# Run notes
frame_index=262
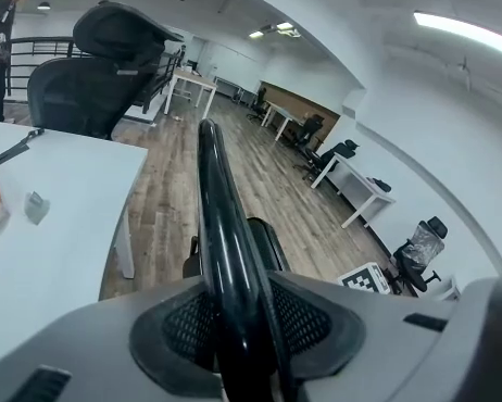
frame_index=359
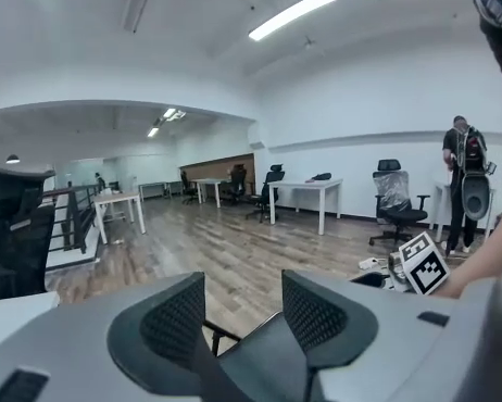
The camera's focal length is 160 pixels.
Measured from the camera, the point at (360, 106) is two hundred twenty centimetres away.
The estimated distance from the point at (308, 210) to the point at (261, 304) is two hundred sixty-one centimetres.
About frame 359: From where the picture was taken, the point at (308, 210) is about three hundred forty-four centimetres away.
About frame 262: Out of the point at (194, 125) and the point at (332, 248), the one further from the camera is the point at (194, 125).
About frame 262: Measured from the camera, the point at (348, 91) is three hundred three centimetres away.
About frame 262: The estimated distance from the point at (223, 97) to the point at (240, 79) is ninety-eight centimetres.
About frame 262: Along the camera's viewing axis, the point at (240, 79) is five hundred forty-three centimetres out.
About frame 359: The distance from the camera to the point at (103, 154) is four hundred forty-five centimetres.
